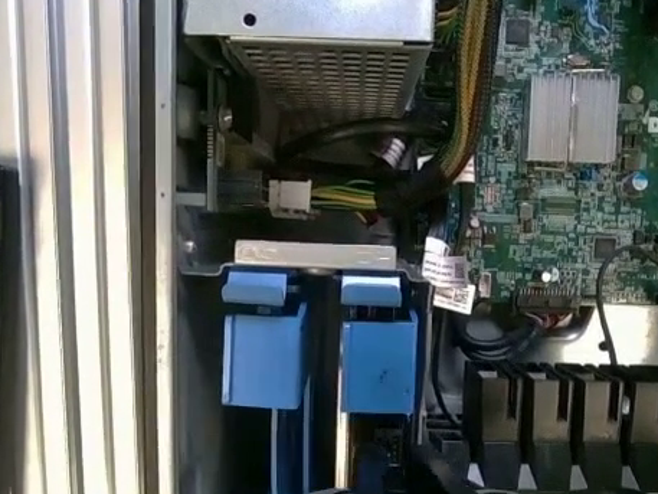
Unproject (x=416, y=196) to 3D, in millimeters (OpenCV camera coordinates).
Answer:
(35, -20, 225)

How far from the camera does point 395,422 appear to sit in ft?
0.53

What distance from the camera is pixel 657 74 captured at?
28.3 centimetres

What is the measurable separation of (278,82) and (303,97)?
20 mm

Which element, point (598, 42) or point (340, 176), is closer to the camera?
point (340, 176)

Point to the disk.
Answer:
(377, 366)

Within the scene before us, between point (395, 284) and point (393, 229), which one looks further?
point (393, 229)

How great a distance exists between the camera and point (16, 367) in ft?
1.07

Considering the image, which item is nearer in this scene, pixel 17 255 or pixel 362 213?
pixel 362 213

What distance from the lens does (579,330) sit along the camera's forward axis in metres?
0.30

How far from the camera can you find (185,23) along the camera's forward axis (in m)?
0.15

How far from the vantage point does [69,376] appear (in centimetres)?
33.1

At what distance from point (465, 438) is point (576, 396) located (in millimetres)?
48

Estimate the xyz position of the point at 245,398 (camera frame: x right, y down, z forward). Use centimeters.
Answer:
(-2.4, 4.3, 16.0)

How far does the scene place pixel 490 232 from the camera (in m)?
0.29

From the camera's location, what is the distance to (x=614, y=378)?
22.3cm

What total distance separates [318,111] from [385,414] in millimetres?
121

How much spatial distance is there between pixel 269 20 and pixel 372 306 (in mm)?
78
